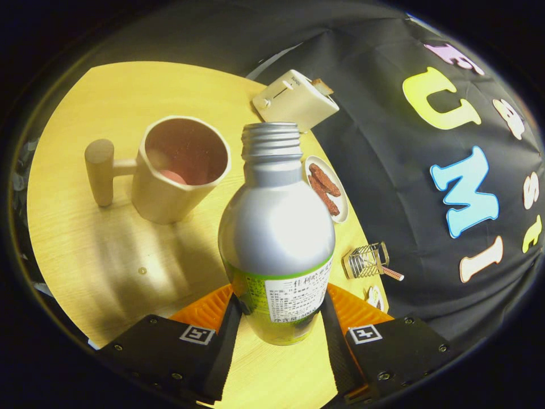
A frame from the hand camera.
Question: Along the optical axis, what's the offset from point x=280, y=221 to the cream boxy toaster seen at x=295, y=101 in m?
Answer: 0.286 meters more distance.

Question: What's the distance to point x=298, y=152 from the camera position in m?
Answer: Looks like 0.080 meters.

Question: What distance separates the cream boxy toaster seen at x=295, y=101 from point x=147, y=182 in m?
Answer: Around 0.376 meters, point to point.

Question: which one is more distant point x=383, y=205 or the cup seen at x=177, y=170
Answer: Point x=383, y=205 is further.

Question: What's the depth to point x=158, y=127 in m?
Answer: Point x=158, y=127 sits about 0.127 meters away.

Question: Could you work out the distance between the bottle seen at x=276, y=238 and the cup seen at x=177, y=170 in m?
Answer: 0.202 meters or so.

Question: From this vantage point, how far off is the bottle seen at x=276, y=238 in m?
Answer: About 0.072 meters from the camera.

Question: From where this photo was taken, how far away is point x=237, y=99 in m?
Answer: Roughly 0.420 meters from the viewpoint.

